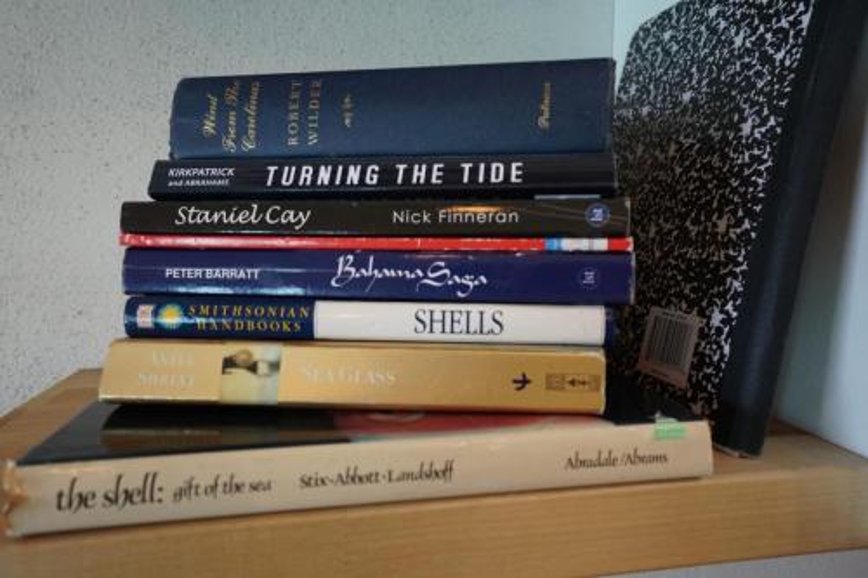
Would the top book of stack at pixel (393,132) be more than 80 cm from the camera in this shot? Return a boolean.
False
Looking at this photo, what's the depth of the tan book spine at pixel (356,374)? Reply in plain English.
Its depth is about 31.3 cm.
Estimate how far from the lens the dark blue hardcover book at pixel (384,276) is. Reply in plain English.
It's about 32.2 cm away.
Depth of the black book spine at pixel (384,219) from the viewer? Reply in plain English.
It's about 32.5 cm away.
